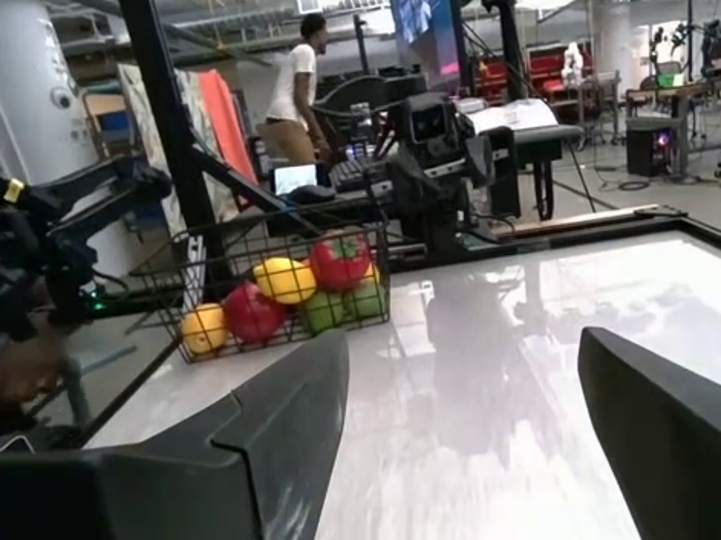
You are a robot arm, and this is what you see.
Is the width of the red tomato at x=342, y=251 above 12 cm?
No.
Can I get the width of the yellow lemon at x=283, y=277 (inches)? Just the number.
2.8
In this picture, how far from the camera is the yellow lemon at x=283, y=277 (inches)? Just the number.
23.4
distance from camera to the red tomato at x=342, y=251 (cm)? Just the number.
59.8
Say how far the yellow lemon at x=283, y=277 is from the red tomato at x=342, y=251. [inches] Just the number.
3.0
